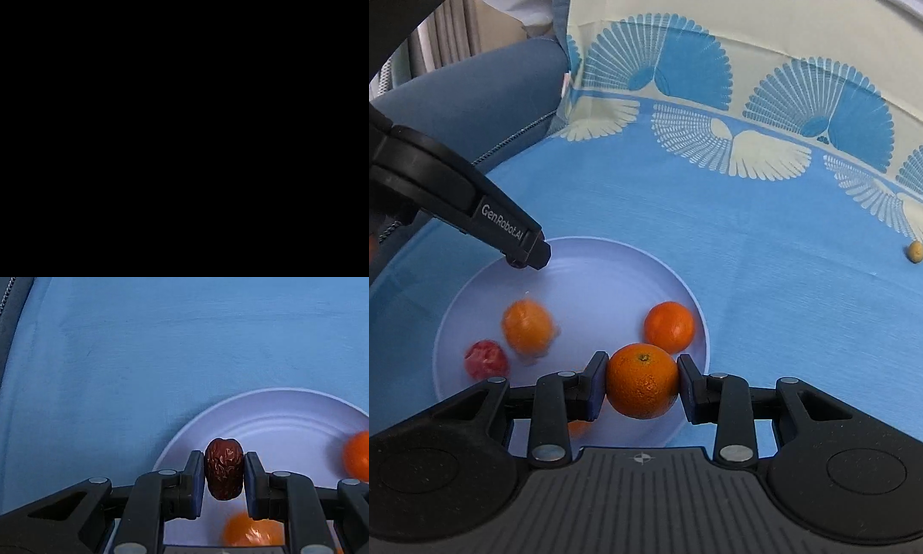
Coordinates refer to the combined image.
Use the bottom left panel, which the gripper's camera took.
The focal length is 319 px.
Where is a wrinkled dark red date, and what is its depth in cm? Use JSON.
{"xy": [223, 468], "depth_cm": 13.5}
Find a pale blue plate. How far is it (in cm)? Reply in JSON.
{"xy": [278, 412], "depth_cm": 23.9}
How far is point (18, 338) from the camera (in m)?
0.261
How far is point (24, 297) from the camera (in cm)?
30.2
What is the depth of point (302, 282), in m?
0.342
